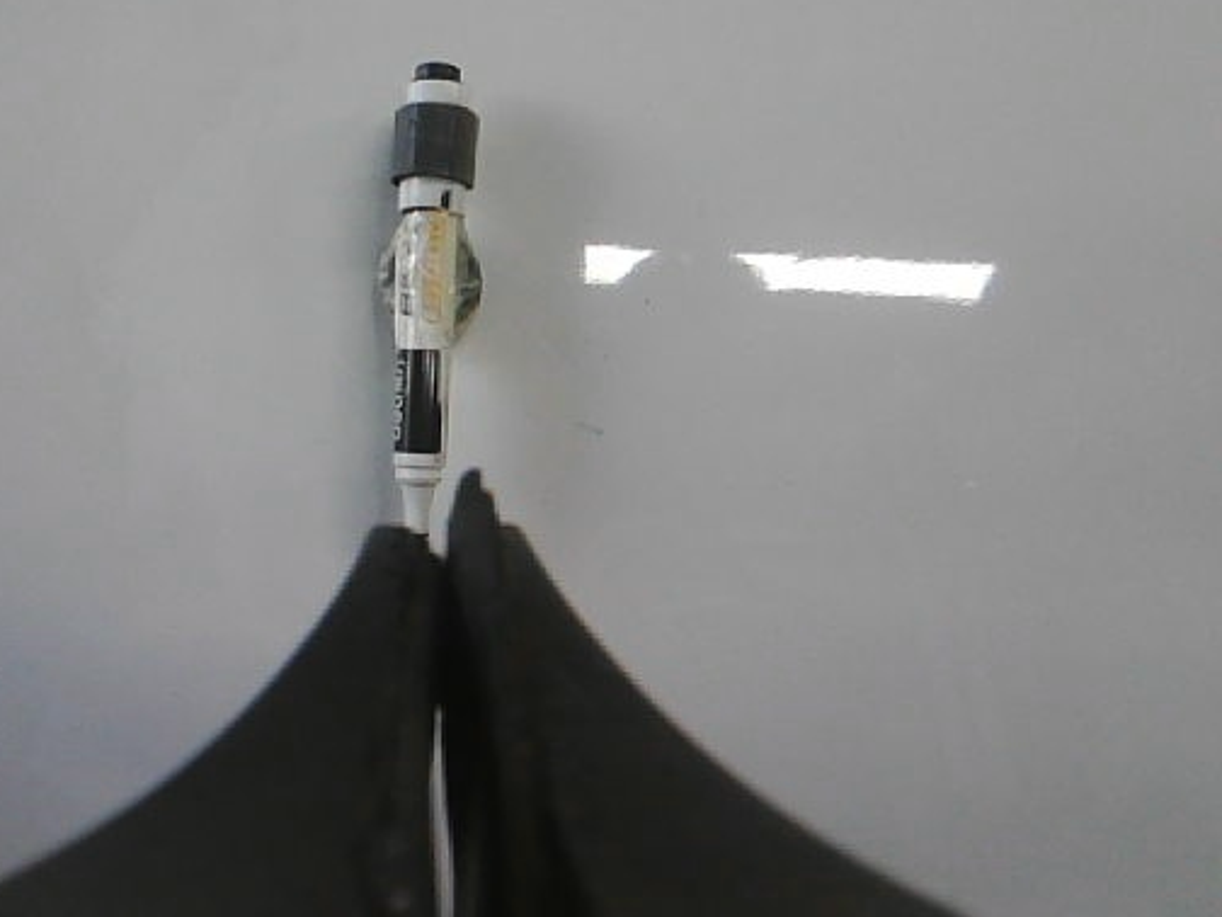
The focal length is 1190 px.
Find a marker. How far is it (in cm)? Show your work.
Position in the image: (430, 272)
Endpoints: (430, 64), (430, 508)
Size in pixels = 508 - 64 = 444 px
Physical size ≈ 12.5 cm
Depth = focal length * physical size / size in pixels = 1190 * 12.5 / 444 = 33.5 cm
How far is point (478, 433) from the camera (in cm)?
35.1
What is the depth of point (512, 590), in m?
0.11
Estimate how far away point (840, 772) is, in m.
0.34
